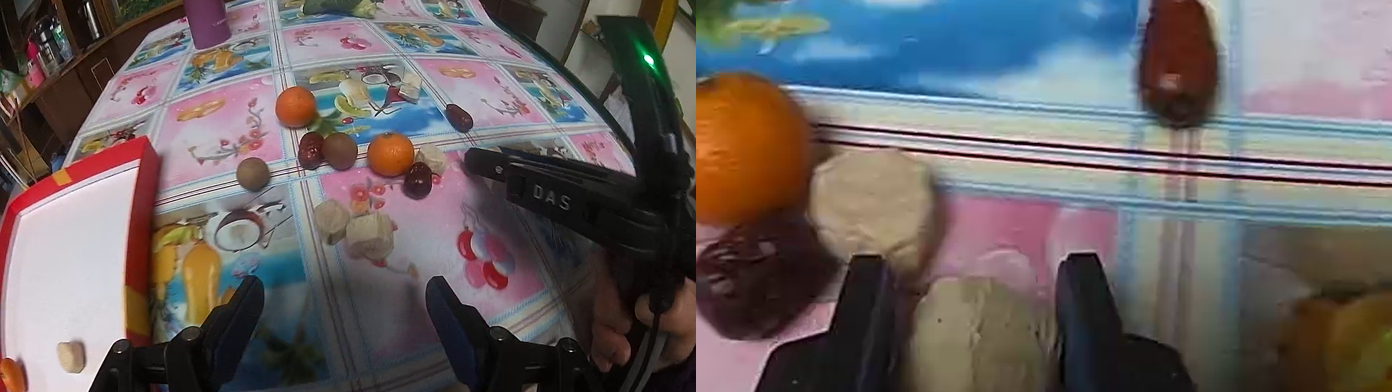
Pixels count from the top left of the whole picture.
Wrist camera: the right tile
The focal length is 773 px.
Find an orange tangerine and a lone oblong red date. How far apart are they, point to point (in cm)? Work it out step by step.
Orange tangerine: at (728, 145), depth ≈ 13.2 cm
Lone oblong red date: at (1176, 54), depth ≈ 14.3 cm
Offset in the image plane ≈ 8.4 cm
Depth offset = 14.3 − 13.2 = 1.1 cm
Straight-line distance = √(offset in the image plane² + depth offset²) = √(8.4² + 1.1²) = 8.5 cm
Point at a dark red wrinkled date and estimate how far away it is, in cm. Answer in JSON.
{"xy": [760, 277], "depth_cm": 12.7}
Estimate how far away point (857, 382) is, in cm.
8.9
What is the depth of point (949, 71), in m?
0.167
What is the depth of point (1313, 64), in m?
0.153
